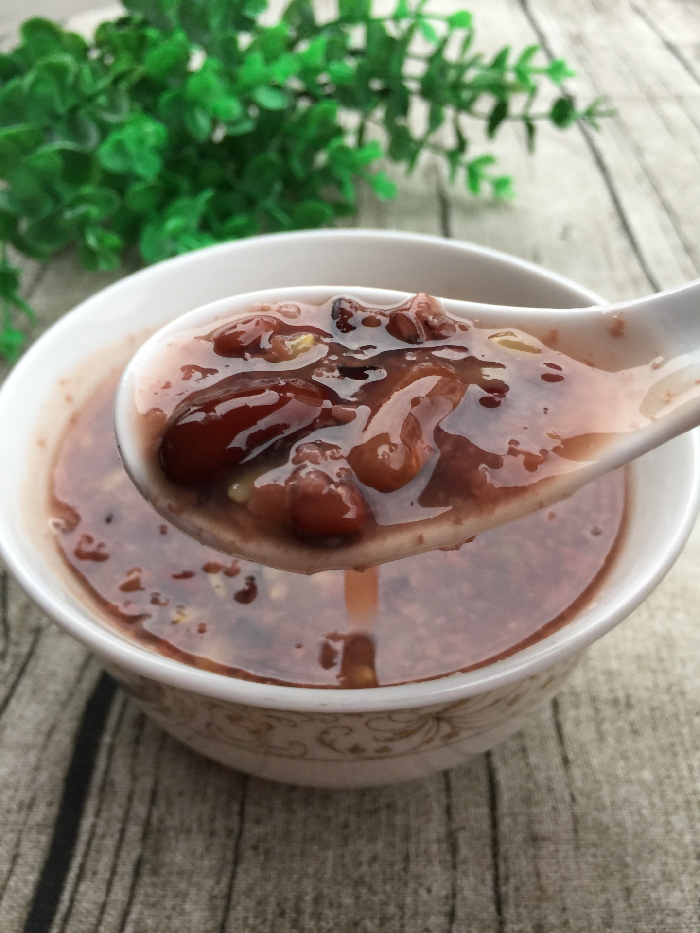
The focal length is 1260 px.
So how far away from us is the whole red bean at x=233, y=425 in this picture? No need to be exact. 5 inches
